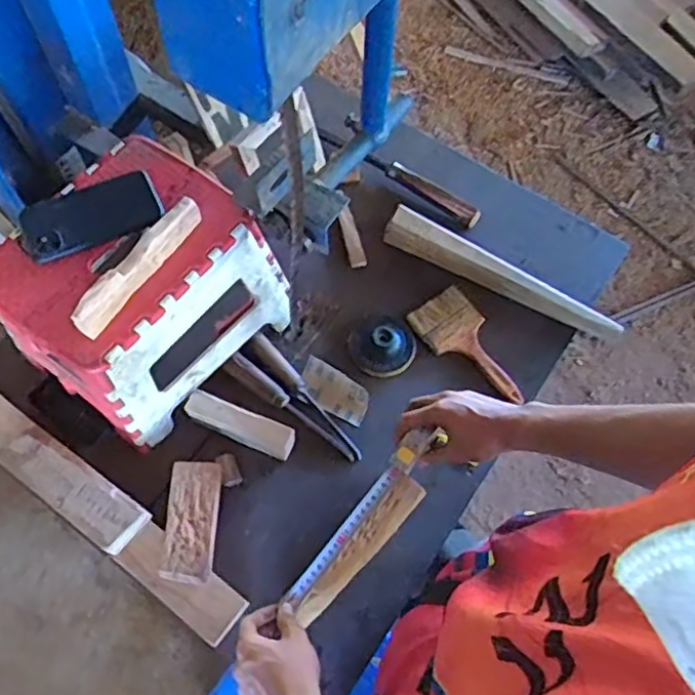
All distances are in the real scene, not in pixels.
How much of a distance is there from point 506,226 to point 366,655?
0.623 metres

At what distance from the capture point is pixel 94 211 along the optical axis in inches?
29.16

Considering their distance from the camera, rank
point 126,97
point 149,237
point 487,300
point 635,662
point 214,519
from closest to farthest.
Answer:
point 635,662 < point 149,237 < point 214,519 < point 487,300 < point 126,97

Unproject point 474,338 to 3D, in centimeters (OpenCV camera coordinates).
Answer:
(17.4, -1.2, 89.4)

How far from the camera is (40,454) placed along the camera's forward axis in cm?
76.4

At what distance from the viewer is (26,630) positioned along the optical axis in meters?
1.379

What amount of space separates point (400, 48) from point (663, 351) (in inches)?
49.50

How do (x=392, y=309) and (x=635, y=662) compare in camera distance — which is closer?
(x=635, y=662)

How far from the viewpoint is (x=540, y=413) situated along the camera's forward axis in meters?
0.666

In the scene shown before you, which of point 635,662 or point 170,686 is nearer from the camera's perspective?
point 635,662

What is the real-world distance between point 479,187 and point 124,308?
566 millimetres

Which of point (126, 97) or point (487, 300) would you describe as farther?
point (126, 97)

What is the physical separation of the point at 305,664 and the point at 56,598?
100.9 cm

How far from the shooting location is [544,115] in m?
1.989

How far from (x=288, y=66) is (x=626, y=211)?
1638 mm

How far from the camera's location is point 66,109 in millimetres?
1073

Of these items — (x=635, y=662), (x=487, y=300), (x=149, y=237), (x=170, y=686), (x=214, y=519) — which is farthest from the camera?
(x=170, y=686)

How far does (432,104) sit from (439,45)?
0.275 meters

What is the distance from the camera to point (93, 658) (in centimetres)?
137.9

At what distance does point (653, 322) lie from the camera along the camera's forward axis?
5.521 ft

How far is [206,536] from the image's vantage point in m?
0.755

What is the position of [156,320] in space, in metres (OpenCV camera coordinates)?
(-0.203, -0.029, 0.692)

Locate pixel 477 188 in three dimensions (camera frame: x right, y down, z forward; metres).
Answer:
(0.197, -0.242, 0.990)
